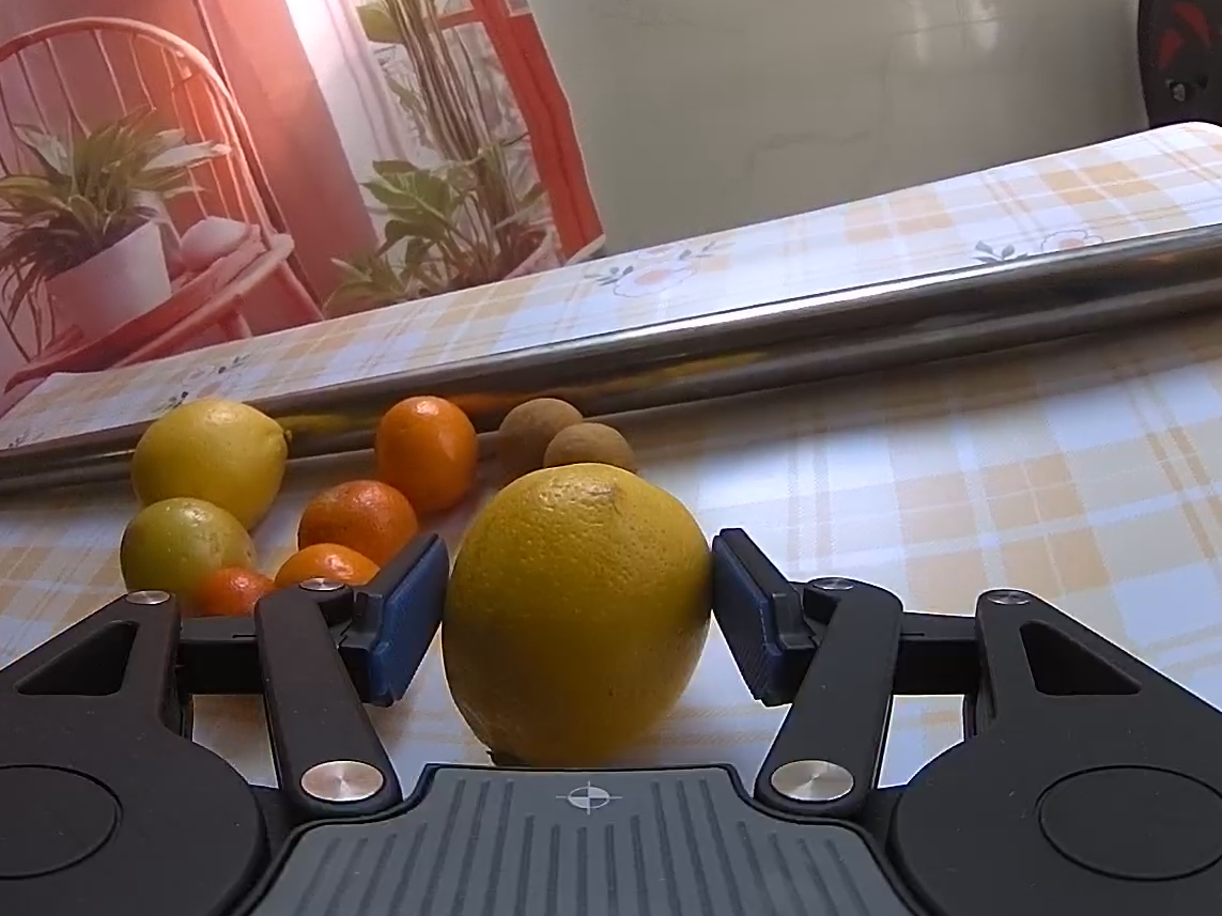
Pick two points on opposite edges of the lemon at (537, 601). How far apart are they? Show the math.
Actual span ~ 4.4 cm
Edge pixels: (452, 570), (696, 661)
Span in the image = sqrt((696 - 452)**2 + (661 - 570)**2) = 260 px
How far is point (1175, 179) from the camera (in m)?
0.29
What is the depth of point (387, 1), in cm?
94.0
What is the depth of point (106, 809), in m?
0.05
